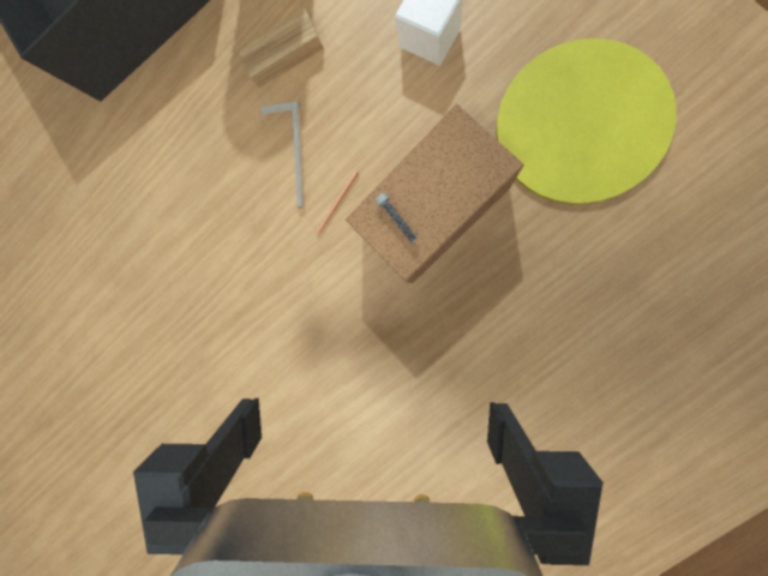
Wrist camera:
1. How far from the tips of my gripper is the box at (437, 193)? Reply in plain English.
Something like 123 mm.
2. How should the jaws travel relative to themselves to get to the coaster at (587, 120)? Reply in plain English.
That's 129 mm right, 151 mm up and 89 mm forward.
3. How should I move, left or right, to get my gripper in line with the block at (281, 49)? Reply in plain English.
Left, as far as I can tell.
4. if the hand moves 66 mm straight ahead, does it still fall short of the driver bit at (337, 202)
Yes
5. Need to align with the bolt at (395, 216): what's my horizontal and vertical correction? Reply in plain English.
10 mm right and 93 mm up, then it's aligned.
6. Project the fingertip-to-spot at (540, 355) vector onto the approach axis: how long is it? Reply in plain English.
It's 64 mm.
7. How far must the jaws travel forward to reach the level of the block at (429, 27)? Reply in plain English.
The block at (429, 27) is 91 mm ahead.
